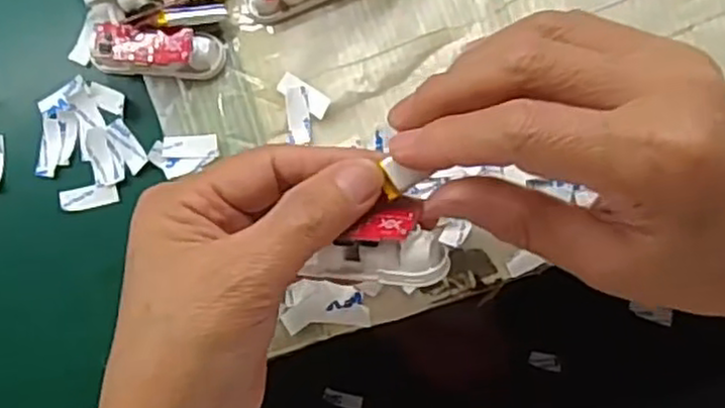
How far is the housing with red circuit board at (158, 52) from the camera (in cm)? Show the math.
Endpoints: (90, 47), (227, 58)
Actual size ≈ 6.3 cm
Size in the image = √((227 - 90)² + (58 - 47)²) = 137 px
Focal length ≈ 720 px
Depth = focal length × actual size / size in the image = 720 × 6.3 / 137 = 33.1 cm
